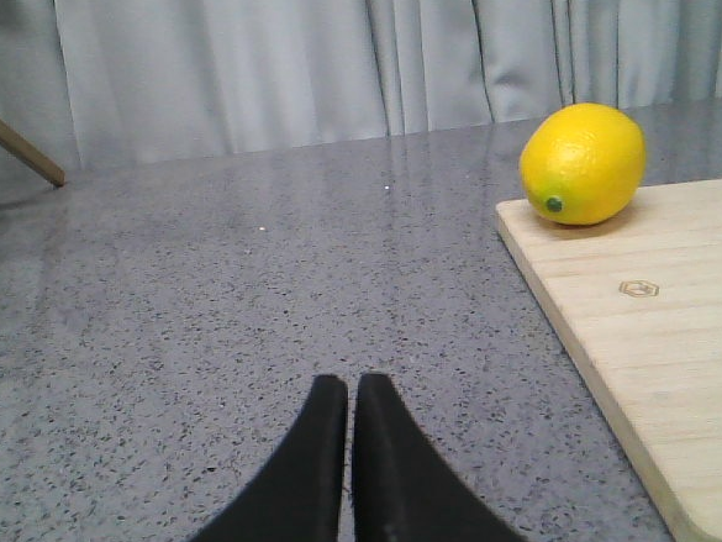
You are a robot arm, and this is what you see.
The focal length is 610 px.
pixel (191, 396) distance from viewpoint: 28.4 cm.
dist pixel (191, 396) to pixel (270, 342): 5.1 cm.
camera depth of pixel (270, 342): 31.9 cm.
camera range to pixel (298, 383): 28.3 cm.
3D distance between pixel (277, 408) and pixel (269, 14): 53.3 cm.
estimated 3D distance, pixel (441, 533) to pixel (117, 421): 23.9 cm.
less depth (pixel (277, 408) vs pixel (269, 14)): Pixel (277, 408).
